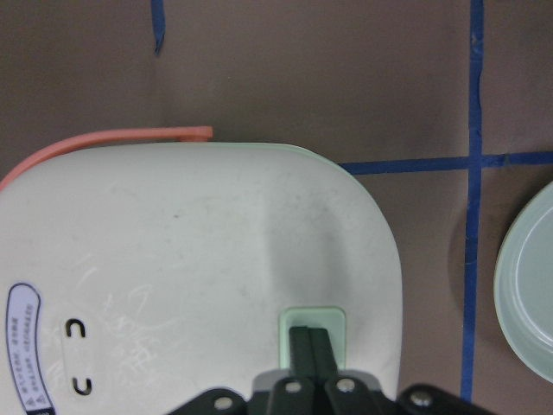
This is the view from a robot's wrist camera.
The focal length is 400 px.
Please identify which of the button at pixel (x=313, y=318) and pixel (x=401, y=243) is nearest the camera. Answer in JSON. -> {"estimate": "button at pixel (x=313, y=318)"}
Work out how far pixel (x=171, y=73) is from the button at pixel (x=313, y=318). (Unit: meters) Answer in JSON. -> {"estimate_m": 0.241}
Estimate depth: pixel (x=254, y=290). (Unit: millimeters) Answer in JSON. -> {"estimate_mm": 150}
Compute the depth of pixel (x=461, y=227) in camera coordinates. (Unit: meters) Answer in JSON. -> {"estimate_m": 0.326}
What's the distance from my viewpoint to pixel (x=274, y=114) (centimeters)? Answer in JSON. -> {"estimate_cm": 31.7}
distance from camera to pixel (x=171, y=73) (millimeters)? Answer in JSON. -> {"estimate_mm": 315}
